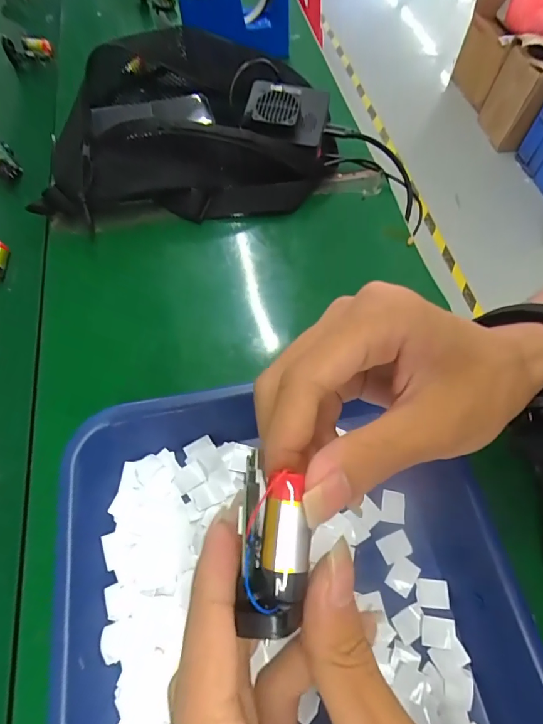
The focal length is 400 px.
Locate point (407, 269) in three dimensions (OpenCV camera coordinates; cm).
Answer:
(12.7, -8.7, 37.9)

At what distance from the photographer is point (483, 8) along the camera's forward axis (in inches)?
67.68

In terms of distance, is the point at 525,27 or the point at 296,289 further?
the point at 525,27

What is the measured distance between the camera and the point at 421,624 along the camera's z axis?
23.9 centimetres

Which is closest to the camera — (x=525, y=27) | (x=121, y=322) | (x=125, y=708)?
(x=125, y=708)

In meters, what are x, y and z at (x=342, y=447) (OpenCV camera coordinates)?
(0.023, 0.028, 0.130)

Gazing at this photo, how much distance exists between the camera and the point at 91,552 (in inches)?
9.55

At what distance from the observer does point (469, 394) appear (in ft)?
0.48

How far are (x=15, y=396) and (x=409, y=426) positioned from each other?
0.45 meters

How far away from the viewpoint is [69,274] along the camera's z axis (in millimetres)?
406

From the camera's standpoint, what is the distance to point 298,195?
1.305 feet

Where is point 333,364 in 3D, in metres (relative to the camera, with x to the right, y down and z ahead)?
(0.021, 0.001, 0.140)

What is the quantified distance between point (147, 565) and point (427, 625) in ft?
0.56

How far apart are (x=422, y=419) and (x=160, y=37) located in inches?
17.22

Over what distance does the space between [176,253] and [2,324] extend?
0.670 feet

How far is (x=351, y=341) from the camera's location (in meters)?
0.14

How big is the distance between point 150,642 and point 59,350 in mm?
306

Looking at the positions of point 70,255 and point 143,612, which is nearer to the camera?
point 143,612

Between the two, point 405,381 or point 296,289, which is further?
point 296,289

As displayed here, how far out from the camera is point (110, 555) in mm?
250

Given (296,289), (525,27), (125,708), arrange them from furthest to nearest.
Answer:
(525,27), (296,289), (125,708)

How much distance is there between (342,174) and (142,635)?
42.7 cm

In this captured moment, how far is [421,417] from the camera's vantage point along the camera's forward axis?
0.14 meters
